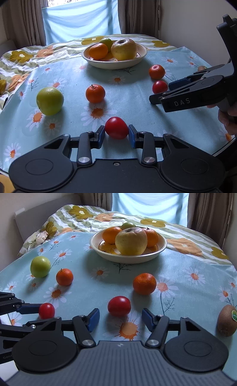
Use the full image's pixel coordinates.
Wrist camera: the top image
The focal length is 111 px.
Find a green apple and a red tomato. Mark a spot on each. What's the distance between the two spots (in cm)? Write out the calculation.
Green apple: at (50, 101), depth ≈ 16.9 cm
Red tomato: at (116, 128), depth ≈ 14.1 cm
Gap in the image plane ≈ 12.2 cm
Depth gap = 16.9 - 14.1 = 2.8 cm
Straight-line distance = √(gap in the image plane² + depth gap²) = √(12.2² + 2.8²) = 12.5 cm
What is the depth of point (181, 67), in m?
0.304
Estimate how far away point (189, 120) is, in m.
0.175
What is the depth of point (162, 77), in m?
0.246
